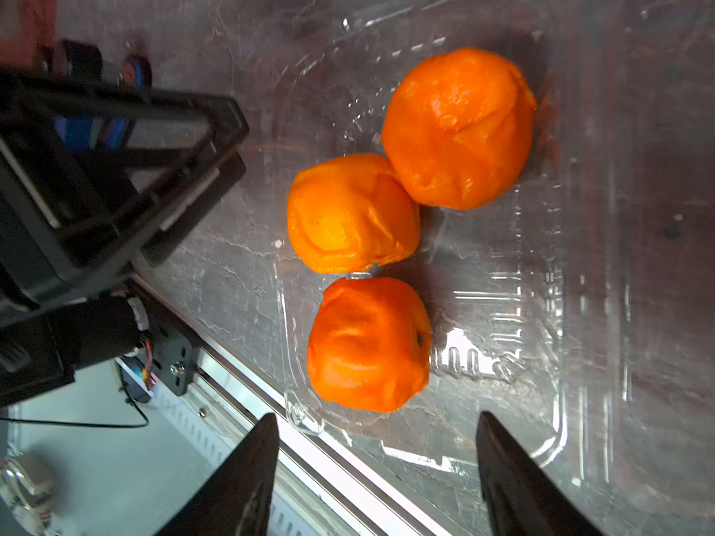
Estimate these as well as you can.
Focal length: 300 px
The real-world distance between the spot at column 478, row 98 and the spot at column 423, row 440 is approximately 20.6 cm.
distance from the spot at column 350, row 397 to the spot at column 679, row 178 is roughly 19.4 cm
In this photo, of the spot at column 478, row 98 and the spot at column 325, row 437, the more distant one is the spot at column 325, row 437.
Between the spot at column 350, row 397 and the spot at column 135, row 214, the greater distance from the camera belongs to the spot at column 350, row 397.
